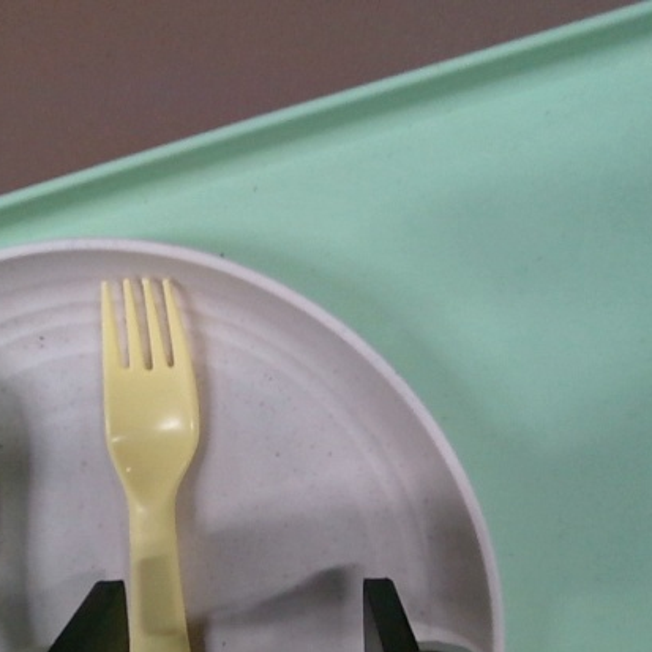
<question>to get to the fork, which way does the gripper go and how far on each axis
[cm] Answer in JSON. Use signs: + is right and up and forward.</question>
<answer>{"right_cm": -3, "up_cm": 6, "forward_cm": 1}</answer>
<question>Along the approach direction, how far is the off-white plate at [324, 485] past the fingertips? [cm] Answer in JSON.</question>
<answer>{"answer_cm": 1}</answer>
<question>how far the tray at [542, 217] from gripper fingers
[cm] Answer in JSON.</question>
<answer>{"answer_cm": 13}</answer>
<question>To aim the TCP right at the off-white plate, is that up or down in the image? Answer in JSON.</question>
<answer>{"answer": "up"}</answer>
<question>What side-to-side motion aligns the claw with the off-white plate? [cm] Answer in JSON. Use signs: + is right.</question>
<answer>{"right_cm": 2}</answer>
